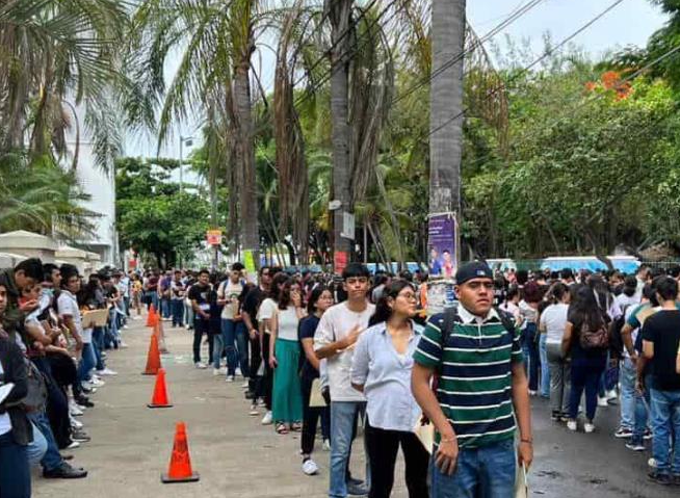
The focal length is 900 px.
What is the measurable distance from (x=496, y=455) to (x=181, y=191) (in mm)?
59216

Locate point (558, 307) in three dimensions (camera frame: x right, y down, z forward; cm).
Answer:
(262, 69, 1058)

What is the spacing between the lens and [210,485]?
25.6ft

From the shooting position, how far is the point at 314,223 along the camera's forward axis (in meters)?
42.2

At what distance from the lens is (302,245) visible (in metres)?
17.9

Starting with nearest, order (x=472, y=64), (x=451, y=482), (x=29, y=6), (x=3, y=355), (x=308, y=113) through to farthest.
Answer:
(x=451, y=482) < (x=3, y=355) < (x=29, y=6) < (x=472, y=64) < (x=308, y=113)

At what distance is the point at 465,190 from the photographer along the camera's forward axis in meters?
37.0

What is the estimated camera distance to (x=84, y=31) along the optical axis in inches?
395

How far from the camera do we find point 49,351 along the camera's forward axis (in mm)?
8972

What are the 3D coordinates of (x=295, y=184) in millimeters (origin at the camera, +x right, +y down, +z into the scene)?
(-829, -1238, 17728)

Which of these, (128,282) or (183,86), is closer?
(183,86)

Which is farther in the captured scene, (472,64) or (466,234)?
(466,234)

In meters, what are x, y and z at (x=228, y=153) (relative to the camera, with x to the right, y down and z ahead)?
(-2.48, -2.14, 20.86)

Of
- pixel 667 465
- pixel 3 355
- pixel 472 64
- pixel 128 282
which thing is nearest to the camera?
pixel 3 355

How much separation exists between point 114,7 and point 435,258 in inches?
174

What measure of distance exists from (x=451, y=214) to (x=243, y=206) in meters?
11.8

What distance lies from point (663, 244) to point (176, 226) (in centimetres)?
3228

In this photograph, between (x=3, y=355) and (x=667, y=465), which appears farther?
(x=667, y=465)

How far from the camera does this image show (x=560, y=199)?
106ft

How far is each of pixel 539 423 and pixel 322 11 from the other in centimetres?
842

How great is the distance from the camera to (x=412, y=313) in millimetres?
5648

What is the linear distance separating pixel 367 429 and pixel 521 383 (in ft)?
4.82

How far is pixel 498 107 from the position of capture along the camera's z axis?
1350 cm
